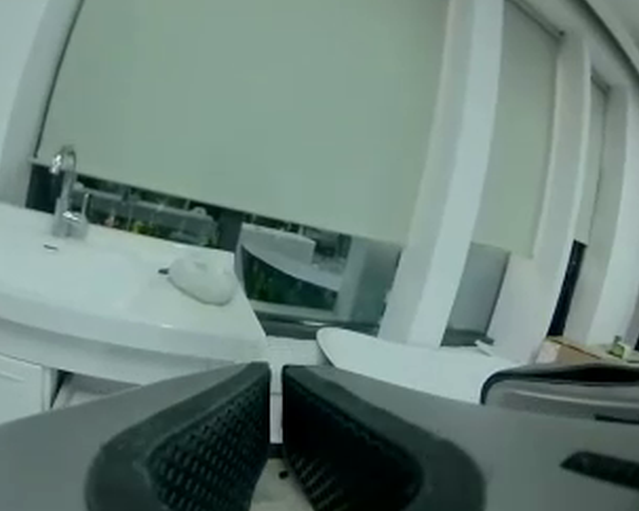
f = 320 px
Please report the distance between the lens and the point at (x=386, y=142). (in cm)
The camera is 126.4 centimetres from the point at (x=386, y=142).

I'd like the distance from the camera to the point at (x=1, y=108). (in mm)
The depth is 568 millimetres.

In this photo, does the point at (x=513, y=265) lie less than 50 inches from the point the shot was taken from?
no

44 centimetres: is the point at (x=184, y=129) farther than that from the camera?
yes

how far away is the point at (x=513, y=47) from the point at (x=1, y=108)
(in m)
Somewhere around 2.341 metres.

